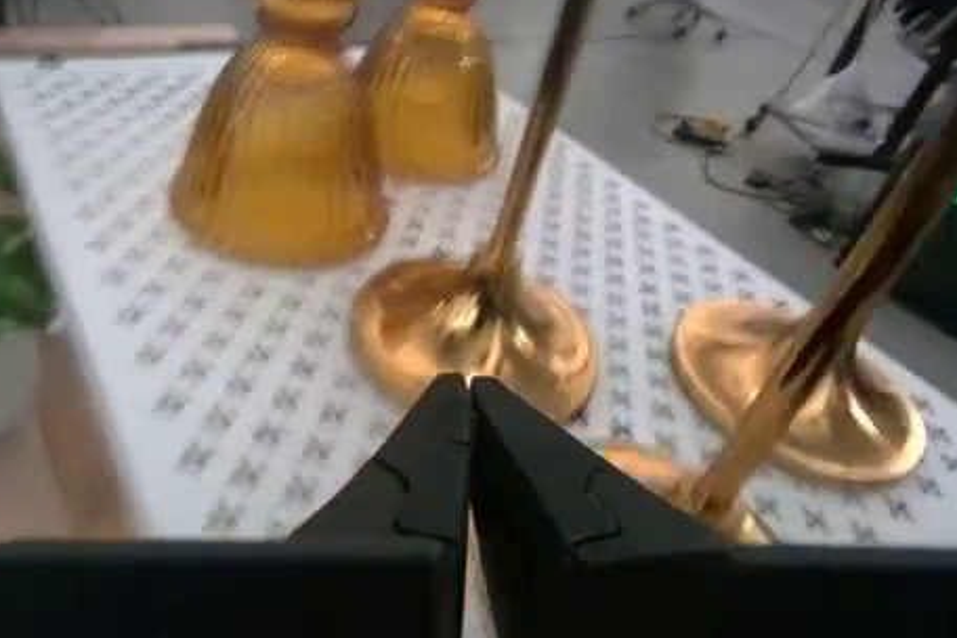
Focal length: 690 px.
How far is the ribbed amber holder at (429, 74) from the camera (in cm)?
25.0
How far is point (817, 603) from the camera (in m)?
0.036
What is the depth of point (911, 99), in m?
2.770
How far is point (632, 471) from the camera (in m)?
0.157
